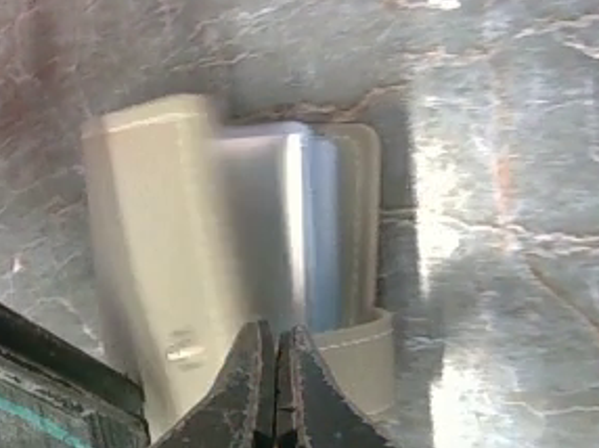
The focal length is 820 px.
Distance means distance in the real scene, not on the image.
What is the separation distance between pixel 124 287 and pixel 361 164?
0.190 ft

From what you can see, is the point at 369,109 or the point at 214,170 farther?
the point at 369,109

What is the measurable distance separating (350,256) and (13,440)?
3.19 inches

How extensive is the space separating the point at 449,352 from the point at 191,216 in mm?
67

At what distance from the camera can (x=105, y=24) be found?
0.23 meters

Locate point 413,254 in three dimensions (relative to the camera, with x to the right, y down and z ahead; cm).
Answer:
(2.6, 0.7, 18.7)

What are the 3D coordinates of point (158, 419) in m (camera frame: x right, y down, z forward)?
(-0.032, 0.044, 0.184)

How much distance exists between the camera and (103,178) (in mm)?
169

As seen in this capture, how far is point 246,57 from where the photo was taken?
205mm

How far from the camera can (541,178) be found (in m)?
0.17

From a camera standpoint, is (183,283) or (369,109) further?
(369,109)

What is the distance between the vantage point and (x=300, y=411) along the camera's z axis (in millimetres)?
103

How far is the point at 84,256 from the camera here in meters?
0.24

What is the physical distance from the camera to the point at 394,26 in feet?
0.61

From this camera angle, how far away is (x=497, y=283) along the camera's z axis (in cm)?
17.8

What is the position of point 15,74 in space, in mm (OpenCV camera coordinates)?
(-84, -44, 244)

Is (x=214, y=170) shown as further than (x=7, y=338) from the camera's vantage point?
No

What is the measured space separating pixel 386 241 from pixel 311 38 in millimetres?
51

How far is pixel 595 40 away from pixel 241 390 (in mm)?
104

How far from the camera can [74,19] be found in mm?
231

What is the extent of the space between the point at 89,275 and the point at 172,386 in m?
0.07
